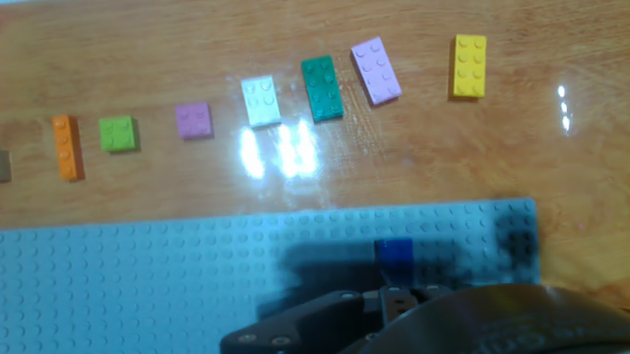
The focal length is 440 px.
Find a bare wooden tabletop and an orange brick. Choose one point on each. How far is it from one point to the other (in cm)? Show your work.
Bare wooden tabletop: at (294, 187), depth ≈ 23.4 cm
Orange brick: at (65, 147), depth ≈ 22.1 cm
Difference across the image ≈ 11.4 cm
Depth difference = 23.4 - 22.1 = 1.3 cm
Distance = sqrt(difference across the image^2 + depth difference^2) = sqrt(11.4^2 + 1.3^2) = 11.5 cm
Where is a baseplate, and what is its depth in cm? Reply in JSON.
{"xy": [148, 275], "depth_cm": 22.5}
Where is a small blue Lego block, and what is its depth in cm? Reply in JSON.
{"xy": [395, 253], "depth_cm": 22.1}
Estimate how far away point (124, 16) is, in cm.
23.4
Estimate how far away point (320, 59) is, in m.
0.229
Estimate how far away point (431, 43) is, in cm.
24.3
